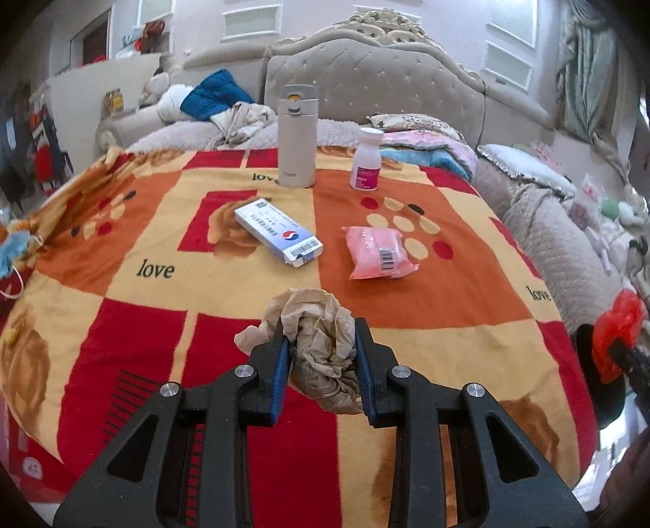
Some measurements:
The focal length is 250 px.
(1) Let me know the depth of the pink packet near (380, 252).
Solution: 257mm
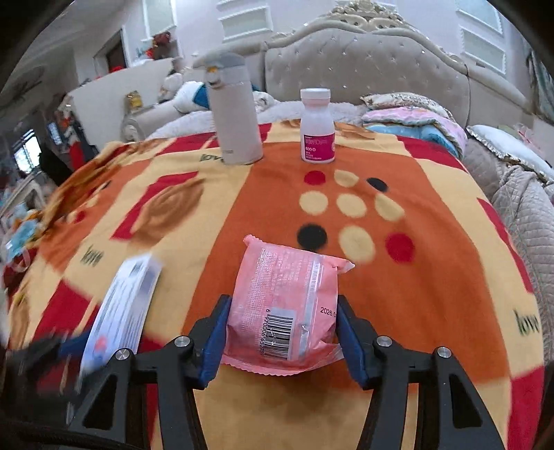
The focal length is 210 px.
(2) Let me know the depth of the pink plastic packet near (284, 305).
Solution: 101mm
